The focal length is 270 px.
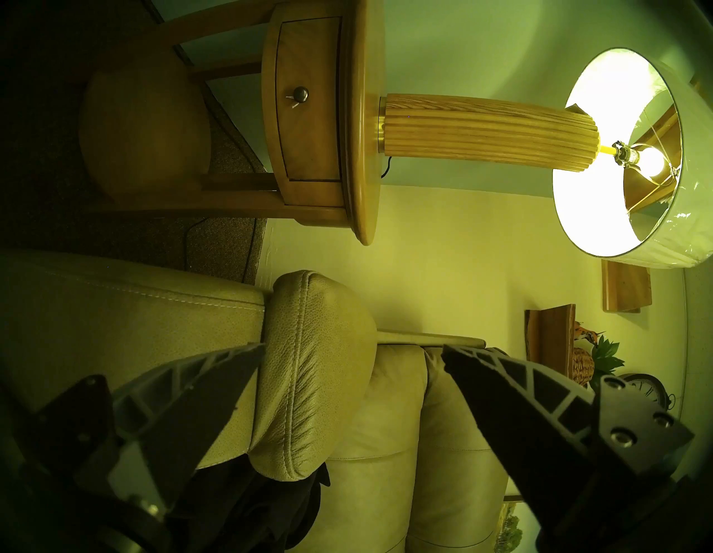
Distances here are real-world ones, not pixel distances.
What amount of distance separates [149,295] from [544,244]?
5.134ft

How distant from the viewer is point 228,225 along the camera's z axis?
107.5cm

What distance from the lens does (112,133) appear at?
43.0cm

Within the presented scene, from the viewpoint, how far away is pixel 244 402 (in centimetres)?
19.7

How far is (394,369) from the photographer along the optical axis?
0.665 meters

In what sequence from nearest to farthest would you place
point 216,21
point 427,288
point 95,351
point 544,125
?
point 95,351 → point 216,21 → point 544,125 → point 427,288

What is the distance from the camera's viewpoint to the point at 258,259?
1.360 meters

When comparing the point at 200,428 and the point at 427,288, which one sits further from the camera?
the point at 427,288

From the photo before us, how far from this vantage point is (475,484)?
1.991 ft

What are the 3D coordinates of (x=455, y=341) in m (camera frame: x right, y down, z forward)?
(0.303, 0.199, 0.797)

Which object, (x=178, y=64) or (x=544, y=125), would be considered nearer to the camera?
(x=544, y=125)

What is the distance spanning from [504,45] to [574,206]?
1.547 feet

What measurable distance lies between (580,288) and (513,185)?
613mm

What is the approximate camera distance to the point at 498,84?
732 mm

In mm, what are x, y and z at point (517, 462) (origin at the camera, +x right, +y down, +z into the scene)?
(46, 53, 66)

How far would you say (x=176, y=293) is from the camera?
0.167m

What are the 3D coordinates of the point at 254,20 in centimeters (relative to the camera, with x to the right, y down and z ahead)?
(-14.2, -36.2, 31.7)

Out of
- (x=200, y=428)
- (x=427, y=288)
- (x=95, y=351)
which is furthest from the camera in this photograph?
(x=427, y=288)

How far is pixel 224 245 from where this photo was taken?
106.8 centimetres

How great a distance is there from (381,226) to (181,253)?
0.899 metres

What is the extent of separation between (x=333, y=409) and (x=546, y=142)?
563 mm

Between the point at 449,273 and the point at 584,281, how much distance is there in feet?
2.286

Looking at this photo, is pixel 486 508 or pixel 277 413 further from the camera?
pixel 486 508
